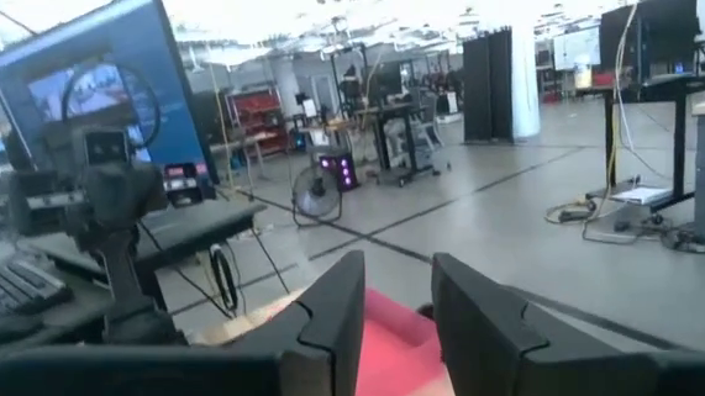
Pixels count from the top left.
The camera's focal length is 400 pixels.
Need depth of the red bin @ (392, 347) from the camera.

Approx. 651 mm

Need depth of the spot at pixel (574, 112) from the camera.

Approx. 6714 mm

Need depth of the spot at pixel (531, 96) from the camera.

Approx. 5892 mm

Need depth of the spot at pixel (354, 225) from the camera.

Approx. 4175 mm

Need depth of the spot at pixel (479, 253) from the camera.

Approx. 2984 mm

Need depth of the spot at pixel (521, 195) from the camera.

Approx. 4027 mm

